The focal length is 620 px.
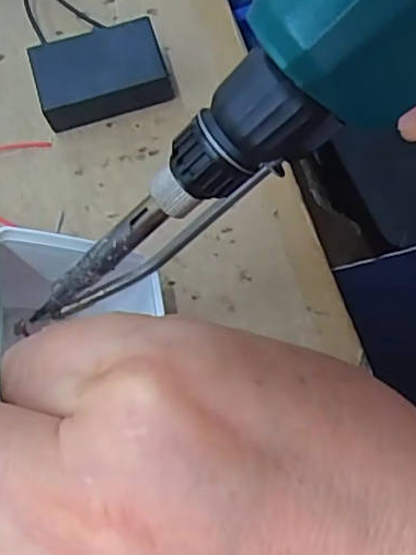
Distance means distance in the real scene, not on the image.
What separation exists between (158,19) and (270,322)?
142mm

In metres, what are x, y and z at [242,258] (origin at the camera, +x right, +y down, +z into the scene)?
(0.012, -0.006, 0.212)

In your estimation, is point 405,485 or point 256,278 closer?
point 405,485

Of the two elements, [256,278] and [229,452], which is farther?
[256,278]

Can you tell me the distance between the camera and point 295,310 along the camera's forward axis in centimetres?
20.5

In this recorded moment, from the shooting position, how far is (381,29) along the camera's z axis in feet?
0.376

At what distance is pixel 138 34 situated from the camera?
0.757 ft

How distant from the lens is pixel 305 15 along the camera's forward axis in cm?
11.8

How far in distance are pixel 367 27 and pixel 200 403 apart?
0.075 metres

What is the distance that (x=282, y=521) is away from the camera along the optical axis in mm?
104

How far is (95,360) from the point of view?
4.42 inches

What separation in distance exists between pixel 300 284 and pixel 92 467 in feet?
0.404

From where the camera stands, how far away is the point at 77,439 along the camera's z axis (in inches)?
4.00

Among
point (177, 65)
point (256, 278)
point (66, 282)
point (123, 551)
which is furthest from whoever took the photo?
point (177, 65)

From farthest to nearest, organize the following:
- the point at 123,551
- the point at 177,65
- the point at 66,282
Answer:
the point at 177,65 > the point at 66,282 > the point at 123,551

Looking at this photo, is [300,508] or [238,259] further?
[238,259]

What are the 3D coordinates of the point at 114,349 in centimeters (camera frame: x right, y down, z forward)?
(-1.6, 1.2, 11.1)

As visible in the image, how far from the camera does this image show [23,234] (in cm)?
16.7

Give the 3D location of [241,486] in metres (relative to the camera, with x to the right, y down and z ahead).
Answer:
(0.005, 0.033, 0.100)

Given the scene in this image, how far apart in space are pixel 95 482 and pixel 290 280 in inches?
4.87

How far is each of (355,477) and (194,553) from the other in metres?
0.030

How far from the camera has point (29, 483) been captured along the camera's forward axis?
0.101 m

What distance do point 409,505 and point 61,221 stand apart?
0.511 feet
